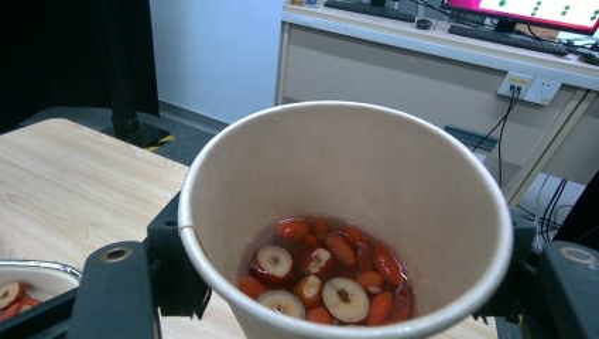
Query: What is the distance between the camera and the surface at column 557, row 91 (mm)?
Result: roughly 1075 millimetres
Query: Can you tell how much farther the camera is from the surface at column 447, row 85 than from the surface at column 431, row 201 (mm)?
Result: roughly 1120 millimetres
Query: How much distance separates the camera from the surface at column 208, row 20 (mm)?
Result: roughly 1489 millimetres
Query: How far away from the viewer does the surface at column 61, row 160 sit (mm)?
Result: roughly 496 millimetres
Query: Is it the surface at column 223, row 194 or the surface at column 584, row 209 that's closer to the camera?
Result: the surface at column 223, row 194
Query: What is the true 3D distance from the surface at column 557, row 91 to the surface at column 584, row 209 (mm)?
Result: roughly 417 millimetres
